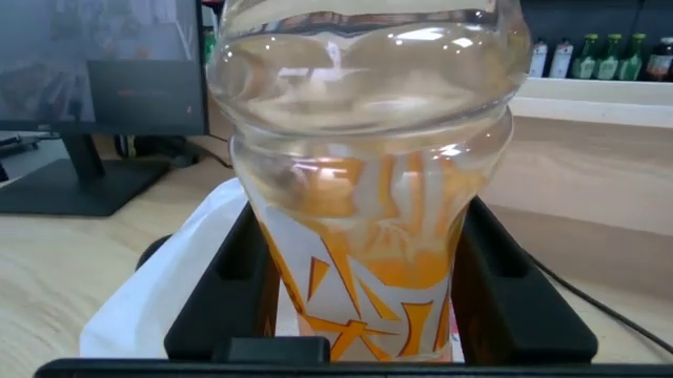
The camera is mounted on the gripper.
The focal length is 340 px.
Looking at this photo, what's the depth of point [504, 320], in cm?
6.8 cm.

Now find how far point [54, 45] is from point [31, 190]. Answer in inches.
9.5 in.

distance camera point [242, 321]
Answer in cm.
7.0 cm.

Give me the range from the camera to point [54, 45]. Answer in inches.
19.1 in.

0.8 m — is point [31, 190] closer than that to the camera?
Yes.

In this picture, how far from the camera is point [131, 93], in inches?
19.0 in.

